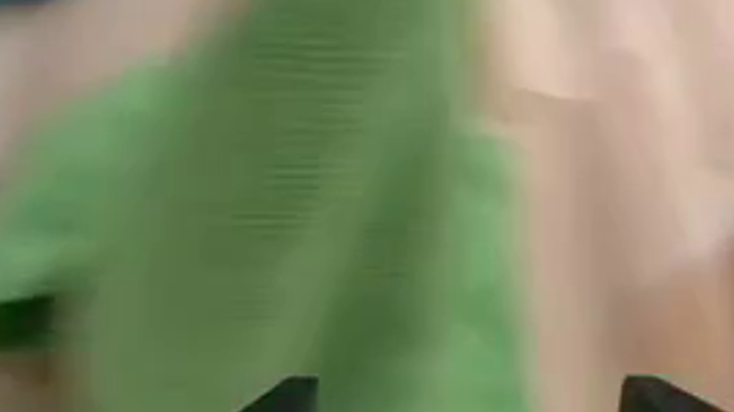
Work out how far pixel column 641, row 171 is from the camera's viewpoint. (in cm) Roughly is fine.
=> It's roughly 46 cm from the lens.
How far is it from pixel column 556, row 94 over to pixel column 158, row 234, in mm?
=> 330 mm
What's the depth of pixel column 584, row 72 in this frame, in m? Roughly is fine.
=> 0.49 m from the camera.
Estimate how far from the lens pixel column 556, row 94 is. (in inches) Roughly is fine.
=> Looks like 19 in.
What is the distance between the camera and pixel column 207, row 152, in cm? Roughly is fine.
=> 16 cm.
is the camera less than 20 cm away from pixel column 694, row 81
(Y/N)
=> N.
